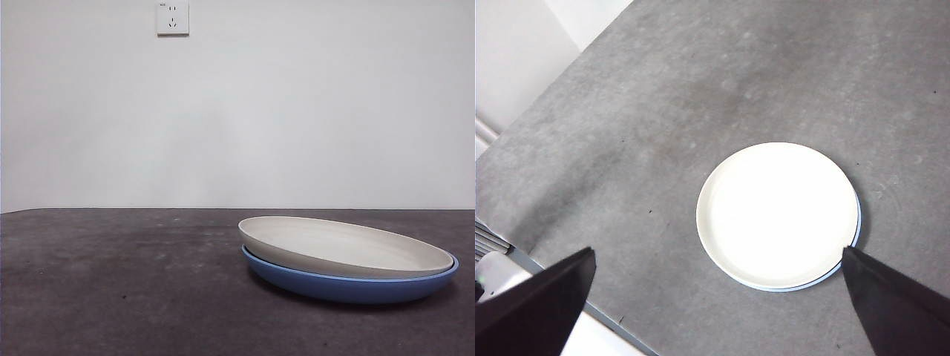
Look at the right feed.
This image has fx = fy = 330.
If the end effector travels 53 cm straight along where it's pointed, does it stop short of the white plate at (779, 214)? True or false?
false
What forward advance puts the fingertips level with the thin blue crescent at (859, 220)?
25.4 cm
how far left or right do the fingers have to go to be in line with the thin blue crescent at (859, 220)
right: 16.9 cm
